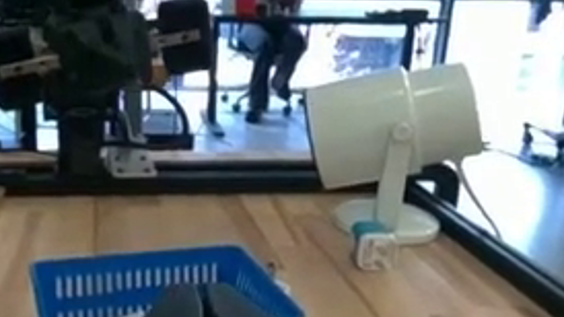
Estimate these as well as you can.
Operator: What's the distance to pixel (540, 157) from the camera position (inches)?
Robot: 162.5
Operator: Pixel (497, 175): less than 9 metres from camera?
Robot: Yes
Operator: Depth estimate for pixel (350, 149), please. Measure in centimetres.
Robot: 65.7
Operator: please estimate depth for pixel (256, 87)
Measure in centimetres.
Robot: 415.7
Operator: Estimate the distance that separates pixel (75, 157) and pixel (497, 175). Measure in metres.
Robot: 3.530
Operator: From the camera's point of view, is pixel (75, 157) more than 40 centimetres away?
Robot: Yes
